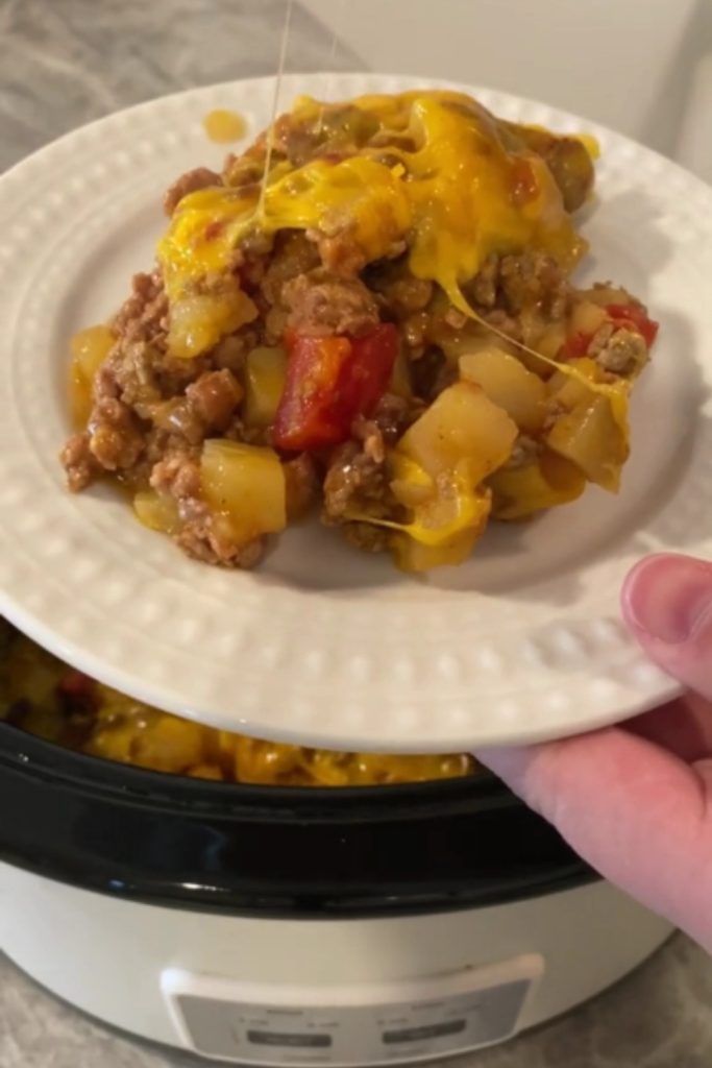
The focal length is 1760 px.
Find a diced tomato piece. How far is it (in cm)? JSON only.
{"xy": [332, 386], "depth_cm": 38.1}
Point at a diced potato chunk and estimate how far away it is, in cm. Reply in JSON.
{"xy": [460, 434], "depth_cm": 37.6}
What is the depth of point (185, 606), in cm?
36.9
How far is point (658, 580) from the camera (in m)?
0.362
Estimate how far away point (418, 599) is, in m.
0.382
